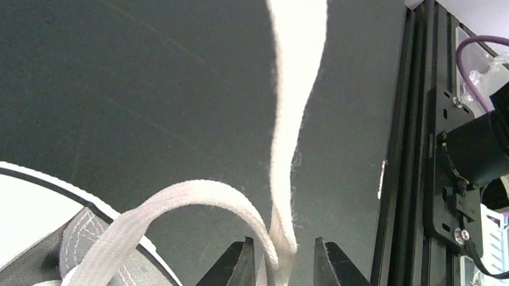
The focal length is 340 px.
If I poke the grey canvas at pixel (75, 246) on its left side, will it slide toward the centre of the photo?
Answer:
Yes.
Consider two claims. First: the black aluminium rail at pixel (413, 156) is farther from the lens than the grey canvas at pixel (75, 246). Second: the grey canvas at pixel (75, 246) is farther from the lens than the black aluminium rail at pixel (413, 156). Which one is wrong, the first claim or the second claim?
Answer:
The second claim.
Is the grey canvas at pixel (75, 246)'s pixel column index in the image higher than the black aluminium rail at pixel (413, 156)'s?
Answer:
No.
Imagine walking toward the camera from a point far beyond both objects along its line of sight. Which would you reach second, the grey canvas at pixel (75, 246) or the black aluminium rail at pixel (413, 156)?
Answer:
The grey canvas.
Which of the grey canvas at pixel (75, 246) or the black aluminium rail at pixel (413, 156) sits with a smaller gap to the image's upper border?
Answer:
The black aluminium rail.
